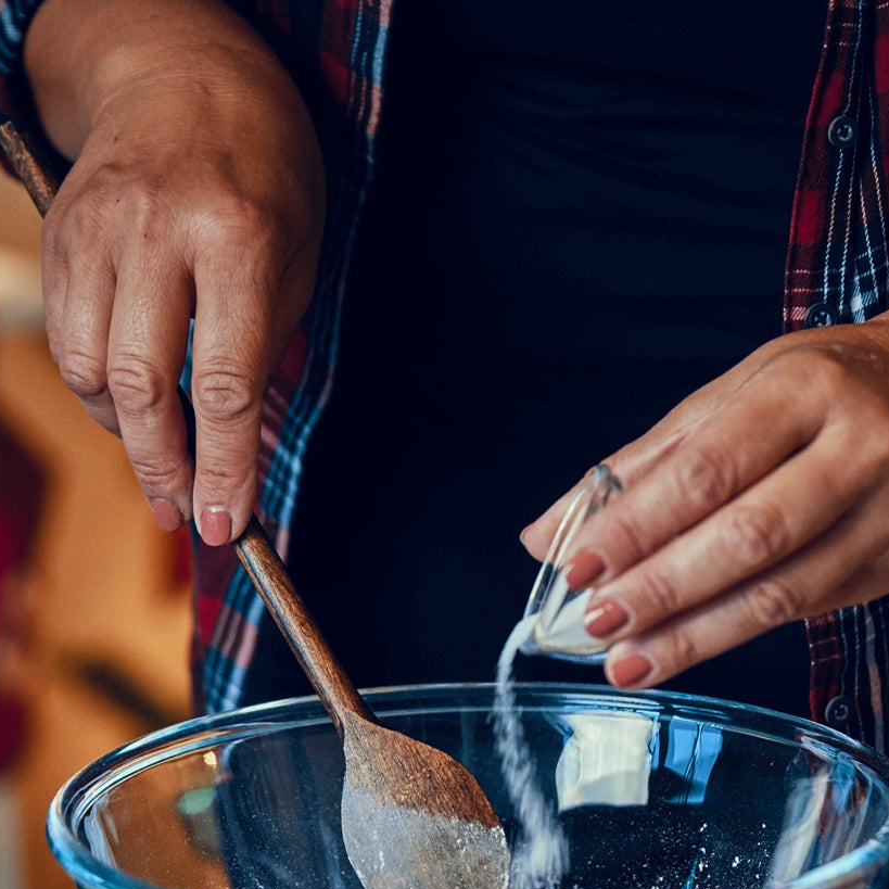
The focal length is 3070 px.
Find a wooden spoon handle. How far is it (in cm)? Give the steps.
Position in the image: (252, 536)
Endpoints: (7, 122), (352, 718)
Apparent size = sqrt((352 - 7)^2 + (718 - 122)^2) = 689 px
Real size: about 21.6 cm
Distance from the camera = focal length * real size / apparent size = 3070 * 21.6 / 689 = 96.2 cm
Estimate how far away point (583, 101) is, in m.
1.069
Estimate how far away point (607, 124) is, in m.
1.068
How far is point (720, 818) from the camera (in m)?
0.971
